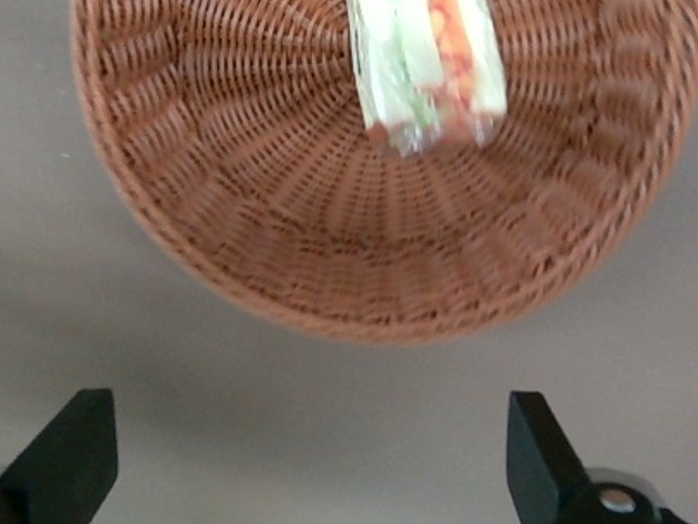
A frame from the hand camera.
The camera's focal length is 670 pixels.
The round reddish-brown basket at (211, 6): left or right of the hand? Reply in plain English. Horizontally, the round reddish-brown basket is offset from the gripper to the left.
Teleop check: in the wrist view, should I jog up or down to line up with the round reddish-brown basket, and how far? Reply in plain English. In the end effector frame, the vertical misalignment between the approach axis and the round reddish-brown basket is 0.114 metres up.
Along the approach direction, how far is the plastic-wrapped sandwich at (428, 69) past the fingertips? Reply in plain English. Only counting the approach direction, the plastic-wrapped sandwich is forward of the fingertip plane by 0.095 metres.
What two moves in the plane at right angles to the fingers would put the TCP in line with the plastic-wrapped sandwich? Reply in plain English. For the TCP to aim directly at the plastic-wrapped sandwich, the required in-plane correction is 0.035 metres right and 0.080 metres up.
